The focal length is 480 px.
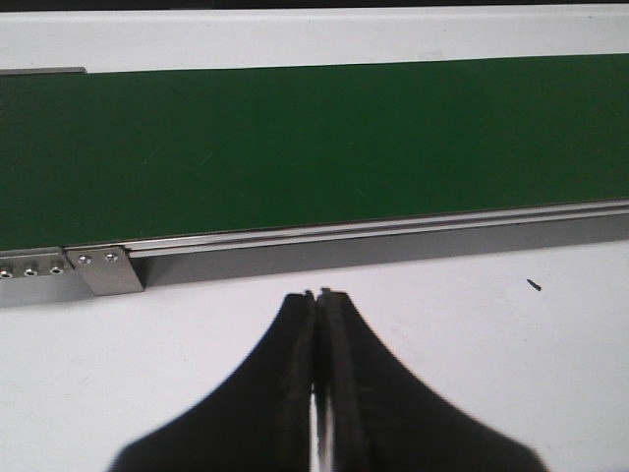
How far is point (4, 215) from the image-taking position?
0.301 m

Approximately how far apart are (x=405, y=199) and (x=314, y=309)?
0.753 feet

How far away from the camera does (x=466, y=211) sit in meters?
0.332

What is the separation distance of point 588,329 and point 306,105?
27.4 cm

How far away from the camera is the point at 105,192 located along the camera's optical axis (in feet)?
1.038

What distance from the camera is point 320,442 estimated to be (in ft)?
0.323

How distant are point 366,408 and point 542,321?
0.345m

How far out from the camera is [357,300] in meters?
0.367

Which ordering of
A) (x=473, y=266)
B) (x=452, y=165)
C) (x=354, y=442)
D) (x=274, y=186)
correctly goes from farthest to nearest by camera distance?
(x=473, y=266) > (x=452, y=165) > (x=274, y=186) > (x=354, y=442)

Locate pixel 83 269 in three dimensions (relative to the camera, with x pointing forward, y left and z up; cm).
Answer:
(31.0, 14.9, -3.6)

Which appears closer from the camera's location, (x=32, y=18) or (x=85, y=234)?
(x=85, y=234)

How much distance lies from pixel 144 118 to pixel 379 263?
0.685 ft

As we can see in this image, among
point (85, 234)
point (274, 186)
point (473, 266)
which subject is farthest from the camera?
point (473, 266)

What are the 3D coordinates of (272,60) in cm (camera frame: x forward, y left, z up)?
(49.1, 4.3, 15.6)

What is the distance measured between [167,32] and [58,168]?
23.5 centimetres

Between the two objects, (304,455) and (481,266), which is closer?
(304,455)

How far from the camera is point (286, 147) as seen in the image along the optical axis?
34.9cm

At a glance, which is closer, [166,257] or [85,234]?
[85,234]

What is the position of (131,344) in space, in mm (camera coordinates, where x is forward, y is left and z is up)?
(333, 127, -90)

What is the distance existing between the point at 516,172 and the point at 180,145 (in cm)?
24.3

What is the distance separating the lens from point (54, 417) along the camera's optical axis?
306mm

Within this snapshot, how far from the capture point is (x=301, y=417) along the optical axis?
7.5 cm

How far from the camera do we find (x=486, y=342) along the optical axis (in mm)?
356
